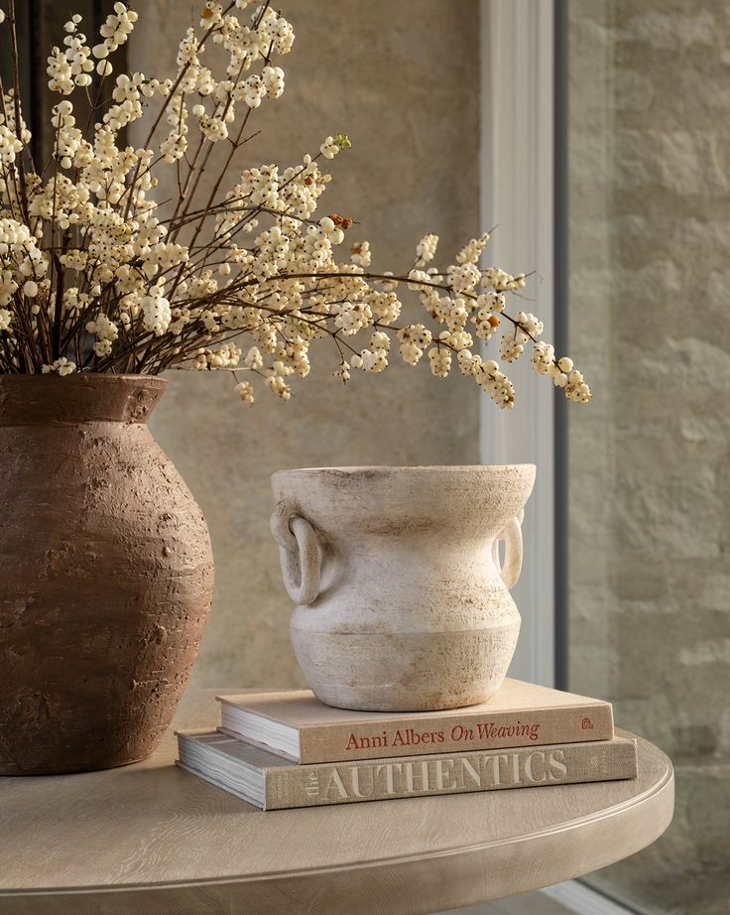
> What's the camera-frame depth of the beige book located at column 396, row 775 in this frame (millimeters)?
1544 mm
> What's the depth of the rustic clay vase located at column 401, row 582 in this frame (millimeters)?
1609 mm
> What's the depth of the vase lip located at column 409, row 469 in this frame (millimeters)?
1587 mm
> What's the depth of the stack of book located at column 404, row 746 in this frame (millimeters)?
1556 mm
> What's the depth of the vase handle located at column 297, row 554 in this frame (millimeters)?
1644 mm
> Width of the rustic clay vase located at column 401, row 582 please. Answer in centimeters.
21.4 cm
